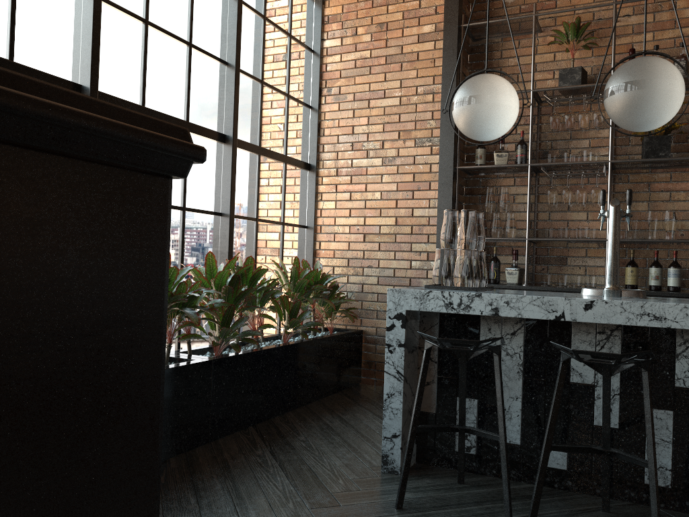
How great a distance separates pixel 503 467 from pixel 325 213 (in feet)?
10.6

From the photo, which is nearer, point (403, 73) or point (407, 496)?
point (407, 496)

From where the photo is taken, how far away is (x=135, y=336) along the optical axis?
0.64m

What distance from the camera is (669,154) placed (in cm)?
420

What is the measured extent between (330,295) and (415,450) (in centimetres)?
182

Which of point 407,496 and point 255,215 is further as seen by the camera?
point 255,215

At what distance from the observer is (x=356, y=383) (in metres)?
5.00

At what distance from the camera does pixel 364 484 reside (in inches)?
108

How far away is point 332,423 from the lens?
3.79 meters

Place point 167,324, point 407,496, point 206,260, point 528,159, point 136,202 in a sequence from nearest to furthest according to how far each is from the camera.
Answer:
1. point 136,202
2. point 407,496
3. point 167,324
4. point 206,260
5. point 528,159

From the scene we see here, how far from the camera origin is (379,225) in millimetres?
5082

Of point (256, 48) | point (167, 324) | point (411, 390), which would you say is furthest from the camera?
point (256, 48)

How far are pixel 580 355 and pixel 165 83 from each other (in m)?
2.86

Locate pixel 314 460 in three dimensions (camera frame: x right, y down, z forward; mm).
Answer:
(-154, 1034, 3062)

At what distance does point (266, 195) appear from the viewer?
15.6 ft

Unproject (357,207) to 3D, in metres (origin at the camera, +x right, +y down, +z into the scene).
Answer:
(0.11, -0.44, 5.16)

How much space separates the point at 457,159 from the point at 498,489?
280 centimetres

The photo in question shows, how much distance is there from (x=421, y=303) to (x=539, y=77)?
294 cm

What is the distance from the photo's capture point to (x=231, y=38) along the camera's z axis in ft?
13.9

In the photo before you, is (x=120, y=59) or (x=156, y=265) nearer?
(x=156, y=265)

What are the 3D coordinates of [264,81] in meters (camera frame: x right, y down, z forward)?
(-0.63, -1.39, 4.69)

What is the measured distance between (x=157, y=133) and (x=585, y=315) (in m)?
2.29

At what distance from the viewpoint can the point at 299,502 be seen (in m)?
2.51
